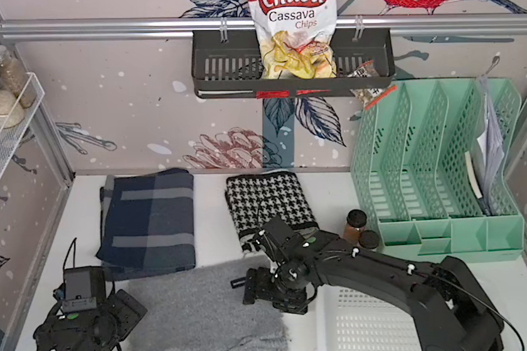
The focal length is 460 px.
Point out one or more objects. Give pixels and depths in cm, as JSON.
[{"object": "navy plaid folded scarf", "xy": [151, 214], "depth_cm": 111.8}]
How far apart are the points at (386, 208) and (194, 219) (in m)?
0.484
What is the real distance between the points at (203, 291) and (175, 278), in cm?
7.1
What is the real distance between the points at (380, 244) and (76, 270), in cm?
60.2
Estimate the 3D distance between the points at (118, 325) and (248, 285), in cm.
24.5
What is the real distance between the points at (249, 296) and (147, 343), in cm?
21.8
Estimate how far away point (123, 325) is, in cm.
80.2
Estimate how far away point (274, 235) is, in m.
0.781
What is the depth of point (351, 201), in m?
1.167
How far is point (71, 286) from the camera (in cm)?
69.4
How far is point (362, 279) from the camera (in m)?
0.633
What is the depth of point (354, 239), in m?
1.006
